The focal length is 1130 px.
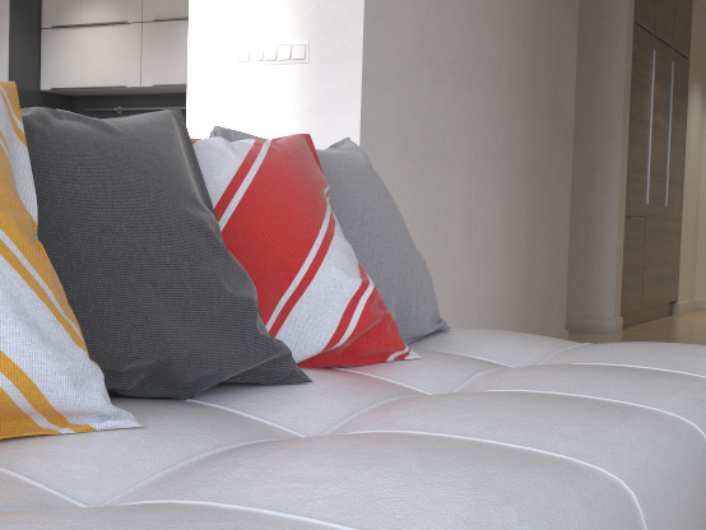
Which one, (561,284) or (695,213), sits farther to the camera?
(695,213)

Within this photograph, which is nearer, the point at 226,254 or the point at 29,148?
the point at 29,148

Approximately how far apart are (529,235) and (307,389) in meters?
4.19

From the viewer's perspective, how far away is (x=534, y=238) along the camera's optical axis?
573 centimetres

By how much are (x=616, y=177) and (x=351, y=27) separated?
362 cm

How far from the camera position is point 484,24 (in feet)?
16.4

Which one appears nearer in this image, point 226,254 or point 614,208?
point 226,254

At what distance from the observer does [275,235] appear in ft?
5.81

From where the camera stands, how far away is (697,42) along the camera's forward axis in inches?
358

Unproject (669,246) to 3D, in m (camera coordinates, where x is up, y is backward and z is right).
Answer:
(0.14, -8.57, 2.40)

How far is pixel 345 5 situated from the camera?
400 cm

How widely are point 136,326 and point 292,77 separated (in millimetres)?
2814

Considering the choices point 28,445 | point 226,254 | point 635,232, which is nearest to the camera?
point 28,445

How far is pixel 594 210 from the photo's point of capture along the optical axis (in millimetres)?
7255

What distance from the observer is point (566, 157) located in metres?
6.14

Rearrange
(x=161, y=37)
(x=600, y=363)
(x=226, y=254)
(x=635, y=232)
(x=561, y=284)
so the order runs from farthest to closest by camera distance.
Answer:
(x=635, y=232) → (x=161, y=37) → (x=561, y=284) → (x=600, y=363) → (x=226, y=254)

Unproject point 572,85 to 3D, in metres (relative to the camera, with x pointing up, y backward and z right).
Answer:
(0.97, -6.18, 1.20)

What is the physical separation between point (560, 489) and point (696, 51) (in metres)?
8.57

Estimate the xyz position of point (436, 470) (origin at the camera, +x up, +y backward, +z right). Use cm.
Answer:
(-20, -109, 8)

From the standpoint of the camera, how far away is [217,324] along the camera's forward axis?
4.93 feet

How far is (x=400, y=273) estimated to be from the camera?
2.20 m

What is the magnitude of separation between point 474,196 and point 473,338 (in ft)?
8.90

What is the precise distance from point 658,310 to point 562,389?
23.3 ft
